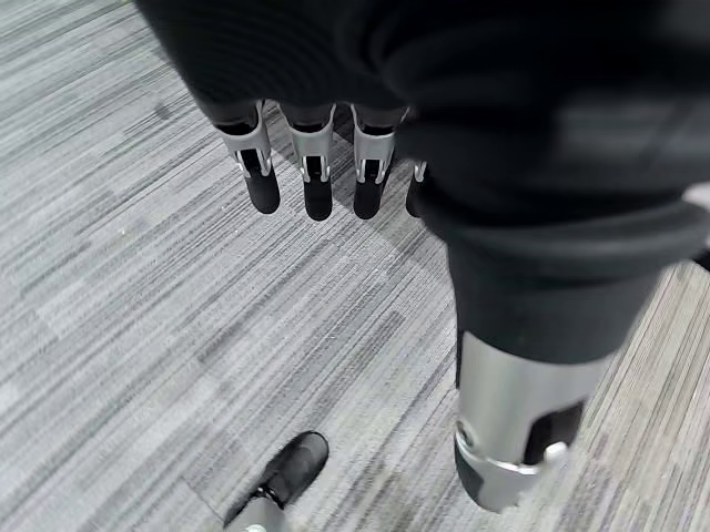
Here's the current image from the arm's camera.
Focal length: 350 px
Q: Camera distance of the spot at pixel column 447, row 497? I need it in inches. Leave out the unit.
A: 22.8
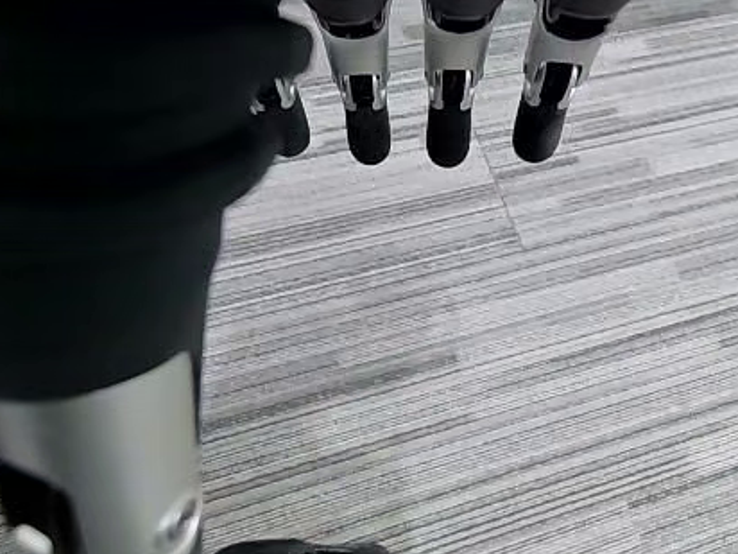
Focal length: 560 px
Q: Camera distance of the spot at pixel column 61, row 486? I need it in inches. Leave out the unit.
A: 2.7
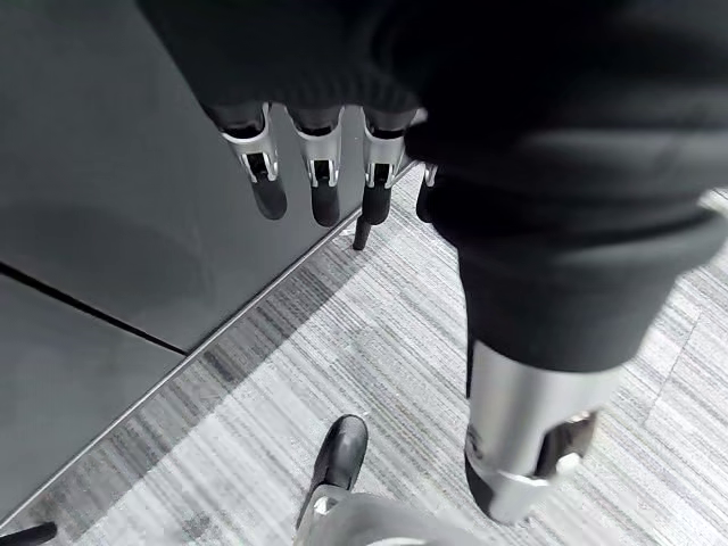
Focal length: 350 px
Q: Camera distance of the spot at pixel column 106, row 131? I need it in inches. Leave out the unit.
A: 5.9
